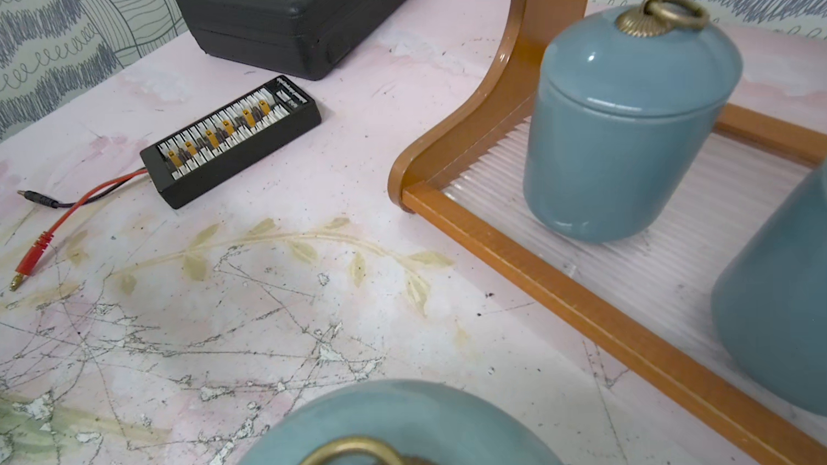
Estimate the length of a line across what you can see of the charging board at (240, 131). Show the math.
Real span ≈ 14.1 cm
Opposite edges: (154, 182), (306, 94)
Span in pixels = √((306 - 154)² + (182 - 94)²) = 176 px
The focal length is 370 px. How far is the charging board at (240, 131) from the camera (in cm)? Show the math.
Distance = focal length · real span / span in pixels = 370 · 14.1 / 176 = 29.6 cm
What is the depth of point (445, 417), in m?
0.076
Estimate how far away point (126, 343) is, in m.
0.234
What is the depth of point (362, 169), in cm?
28.8
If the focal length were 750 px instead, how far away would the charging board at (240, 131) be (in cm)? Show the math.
Distance = focal length · real span / span in pixels = 750 · 14.1 / 176 = 60.1 cm
